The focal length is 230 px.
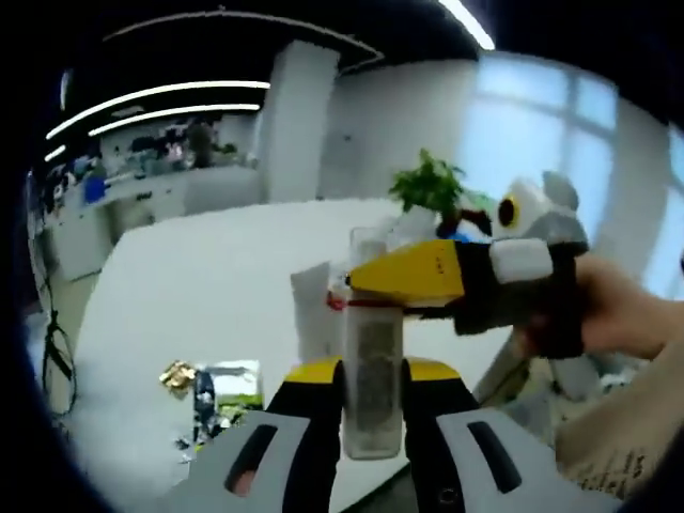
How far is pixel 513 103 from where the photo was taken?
1391mm

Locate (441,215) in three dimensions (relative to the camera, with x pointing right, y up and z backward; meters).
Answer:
(0.357, 0.217, -0.977)

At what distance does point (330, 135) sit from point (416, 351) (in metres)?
3.569

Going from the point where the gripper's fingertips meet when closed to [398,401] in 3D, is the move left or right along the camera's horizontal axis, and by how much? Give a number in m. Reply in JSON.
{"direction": "right", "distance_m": 0.019}

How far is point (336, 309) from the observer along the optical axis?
0.304 metres

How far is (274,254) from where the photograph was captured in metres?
0.641

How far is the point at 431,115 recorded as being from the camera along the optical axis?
2.055 m

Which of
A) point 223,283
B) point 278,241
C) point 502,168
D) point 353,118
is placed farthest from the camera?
point 353,118

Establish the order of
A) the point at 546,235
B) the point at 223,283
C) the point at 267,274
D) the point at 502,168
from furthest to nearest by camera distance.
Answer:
the point at 502,168, the point at 267,274, the point at 223,283, the point at 546,235

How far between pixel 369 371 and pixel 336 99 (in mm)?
3917

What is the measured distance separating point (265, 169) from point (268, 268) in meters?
2.411

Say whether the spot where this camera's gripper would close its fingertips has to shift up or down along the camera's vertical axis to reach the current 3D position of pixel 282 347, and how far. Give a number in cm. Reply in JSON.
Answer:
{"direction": "down", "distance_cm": 9.9}

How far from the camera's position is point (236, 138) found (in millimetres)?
4011

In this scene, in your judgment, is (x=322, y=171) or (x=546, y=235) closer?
(x=546, y=235)

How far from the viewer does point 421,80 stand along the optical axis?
77.43 inches

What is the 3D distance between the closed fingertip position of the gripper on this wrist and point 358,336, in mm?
26

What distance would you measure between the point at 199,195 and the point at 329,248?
33.40 inches

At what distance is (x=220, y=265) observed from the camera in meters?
0.542

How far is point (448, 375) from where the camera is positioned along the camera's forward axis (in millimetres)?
85

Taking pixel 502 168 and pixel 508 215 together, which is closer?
pixel 508 215

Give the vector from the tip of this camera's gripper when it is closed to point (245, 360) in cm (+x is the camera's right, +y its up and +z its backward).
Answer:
(-19.5, -11.3, -19.3)

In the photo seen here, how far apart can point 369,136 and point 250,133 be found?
337.1 centimetres

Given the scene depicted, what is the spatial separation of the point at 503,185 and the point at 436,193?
55.29 inches

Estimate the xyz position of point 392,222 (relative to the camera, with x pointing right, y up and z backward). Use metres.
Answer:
(0.145, 0.200, -1.111)

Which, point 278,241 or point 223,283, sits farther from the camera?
point 278,241

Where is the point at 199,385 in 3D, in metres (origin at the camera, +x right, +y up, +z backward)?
(-0.253, -0.188, -0.242)

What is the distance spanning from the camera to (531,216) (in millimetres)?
124
